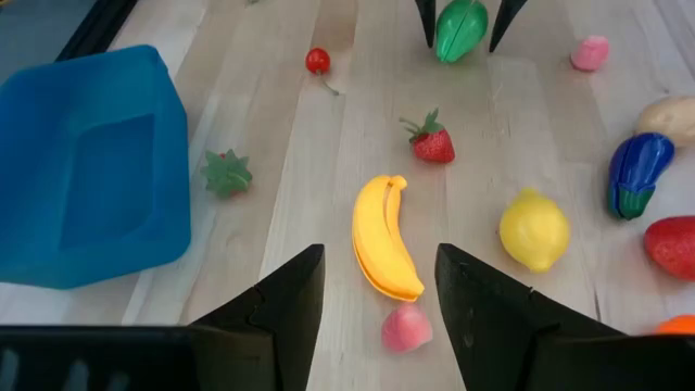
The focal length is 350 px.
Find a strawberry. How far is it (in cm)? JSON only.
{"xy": [430, 140], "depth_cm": 28.4}
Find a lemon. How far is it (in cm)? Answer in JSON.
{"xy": [534, 224], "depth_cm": 22.8}
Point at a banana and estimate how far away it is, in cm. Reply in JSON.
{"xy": [384, 261], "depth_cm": 23.0}
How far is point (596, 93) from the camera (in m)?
0.33
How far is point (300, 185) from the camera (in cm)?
29.7
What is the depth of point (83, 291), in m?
0.26
